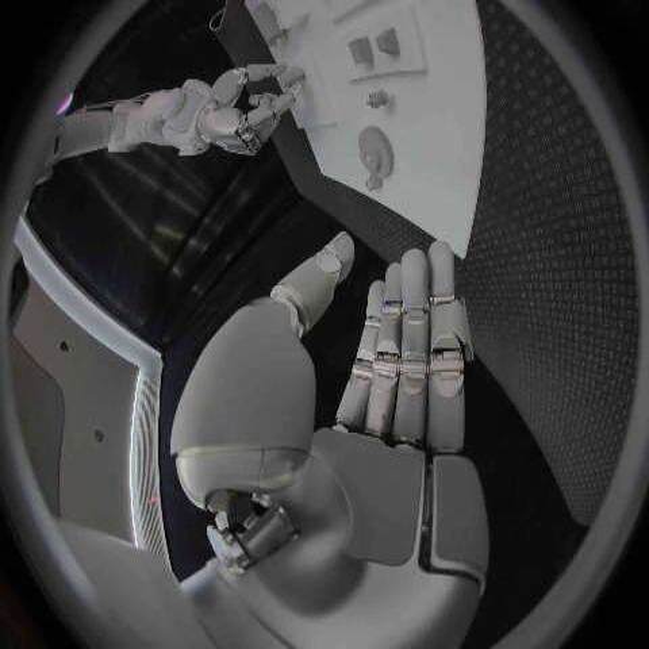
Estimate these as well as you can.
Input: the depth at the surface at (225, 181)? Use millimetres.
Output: 1154
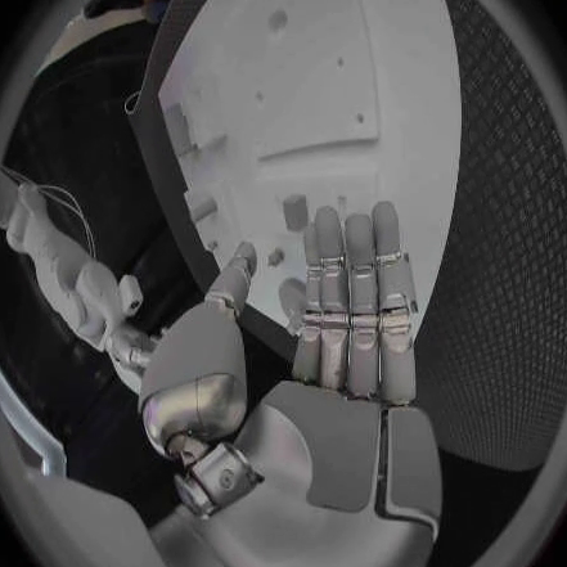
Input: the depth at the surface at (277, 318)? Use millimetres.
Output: 319
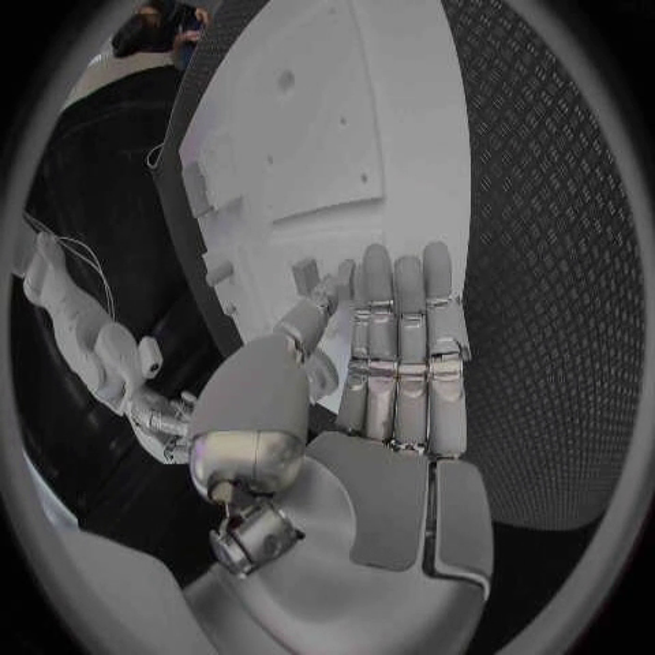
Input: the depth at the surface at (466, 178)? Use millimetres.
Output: 71
